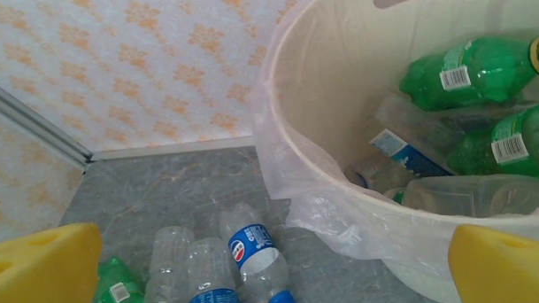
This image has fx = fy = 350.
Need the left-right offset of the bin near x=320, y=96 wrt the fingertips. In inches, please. 1.8 in right.
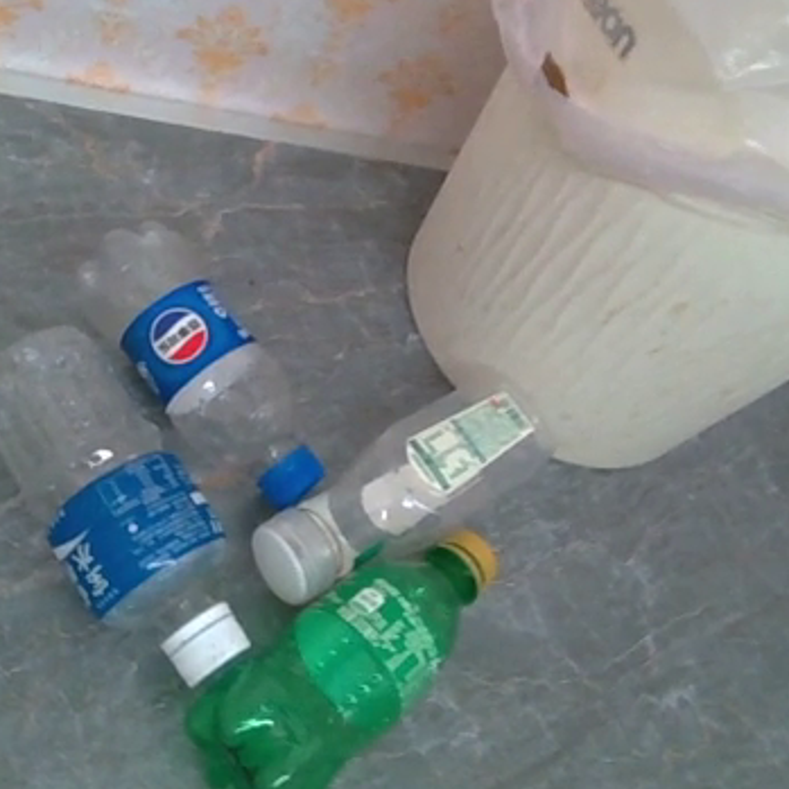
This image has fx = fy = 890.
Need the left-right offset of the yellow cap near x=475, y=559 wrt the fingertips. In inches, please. 2.3 in right.
